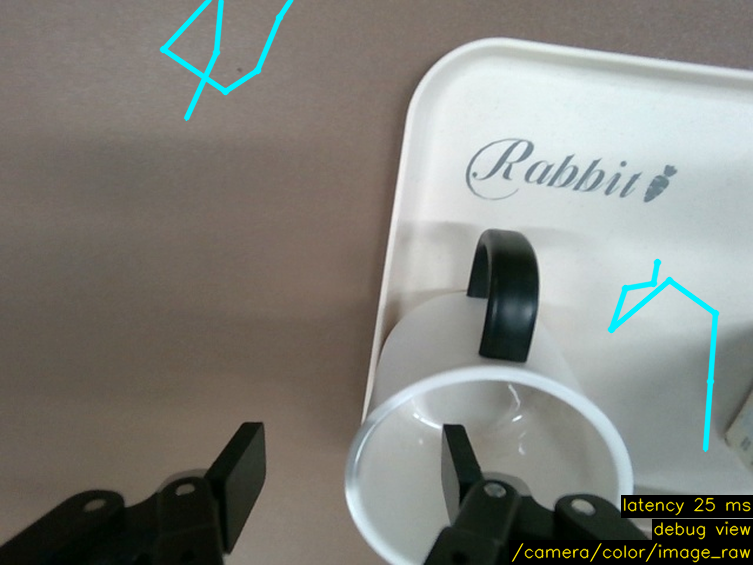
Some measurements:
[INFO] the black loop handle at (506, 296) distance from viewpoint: 144 mm
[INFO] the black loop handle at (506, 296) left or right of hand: right
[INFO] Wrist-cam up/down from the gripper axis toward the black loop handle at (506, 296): up
